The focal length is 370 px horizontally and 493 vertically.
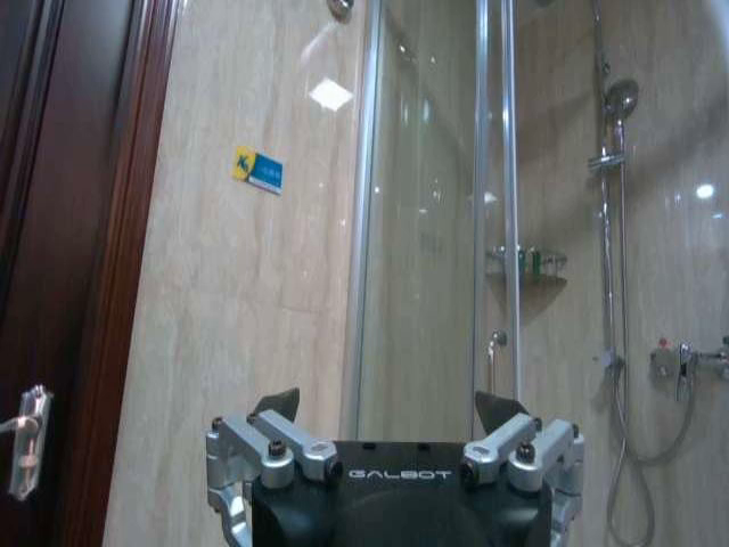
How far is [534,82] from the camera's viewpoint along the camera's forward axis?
160.4cm

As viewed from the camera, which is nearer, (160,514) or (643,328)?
(160,514)

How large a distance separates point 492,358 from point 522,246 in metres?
0.965

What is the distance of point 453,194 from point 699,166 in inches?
34.63

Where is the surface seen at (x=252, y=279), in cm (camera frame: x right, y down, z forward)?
(-26.8, 0.4, 84.2)

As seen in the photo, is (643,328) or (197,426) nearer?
(197,426)

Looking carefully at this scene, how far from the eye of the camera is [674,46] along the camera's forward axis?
1.215 m

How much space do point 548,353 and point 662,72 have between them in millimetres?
804

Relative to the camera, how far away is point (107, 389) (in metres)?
0.646

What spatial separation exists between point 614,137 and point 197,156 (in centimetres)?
133.2

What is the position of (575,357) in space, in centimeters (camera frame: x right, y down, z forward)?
(73.3, 21.4, 132.1)

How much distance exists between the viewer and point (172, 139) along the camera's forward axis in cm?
76.7

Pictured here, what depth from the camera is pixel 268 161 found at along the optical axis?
89.4 cm

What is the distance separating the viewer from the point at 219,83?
2.748 feet

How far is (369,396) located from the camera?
93.1 centimetres

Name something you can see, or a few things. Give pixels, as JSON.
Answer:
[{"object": "glass shower door", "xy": [427, 217]}]

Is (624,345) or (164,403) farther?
(624,345)

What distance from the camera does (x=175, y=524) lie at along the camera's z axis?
710 millimetres
